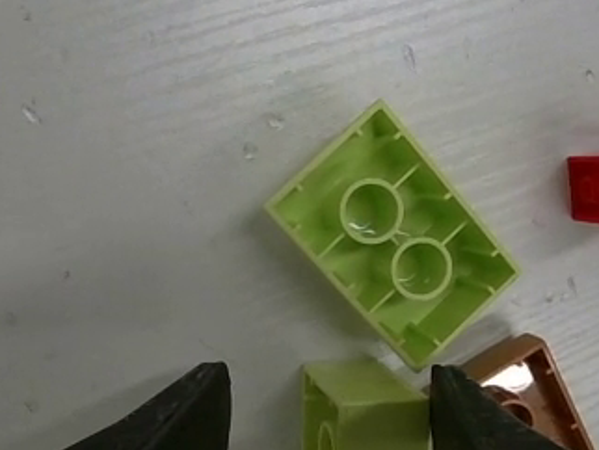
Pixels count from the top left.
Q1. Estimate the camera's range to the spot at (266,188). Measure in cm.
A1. 16.4 cm

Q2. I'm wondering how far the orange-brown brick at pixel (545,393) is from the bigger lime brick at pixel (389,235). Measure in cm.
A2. 6.1 cm

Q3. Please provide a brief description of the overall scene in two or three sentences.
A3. Several plastic toy bricks in lime green, brown and red lie on a pale, lightly marked surface. One lime green brick is upside down, showing two round tubes inside it, while the brown and red bricks are only partly in view. Two dark gripper fingers are visible at the bottom edge, with another lime green brick between them.

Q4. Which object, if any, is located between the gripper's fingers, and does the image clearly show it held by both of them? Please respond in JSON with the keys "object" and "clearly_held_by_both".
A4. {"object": "lime green toy brick", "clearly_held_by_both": false}

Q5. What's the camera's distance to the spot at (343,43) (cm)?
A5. 16.4 cm

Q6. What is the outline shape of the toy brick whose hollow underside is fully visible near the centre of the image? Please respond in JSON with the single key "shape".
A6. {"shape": "rectangular"}

